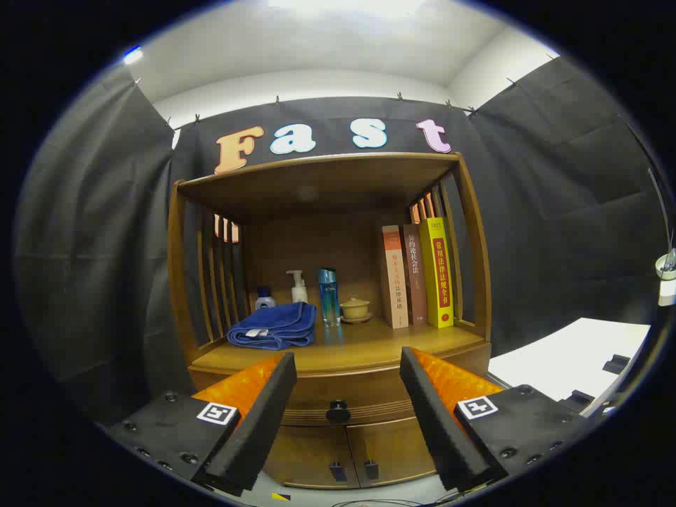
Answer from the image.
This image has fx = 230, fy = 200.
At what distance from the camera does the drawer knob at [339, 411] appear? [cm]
about 27.6 centimetres
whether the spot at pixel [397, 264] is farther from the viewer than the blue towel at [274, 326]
yes
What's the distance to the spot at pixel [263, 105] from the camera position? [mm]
about 1116 millimetres
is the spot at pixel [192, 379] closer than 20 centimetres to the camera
no
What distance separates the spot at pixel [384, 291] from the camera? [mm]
about 615 millimetres
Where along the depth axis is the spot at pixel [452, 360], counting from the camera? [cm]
about 31.3 centimetres
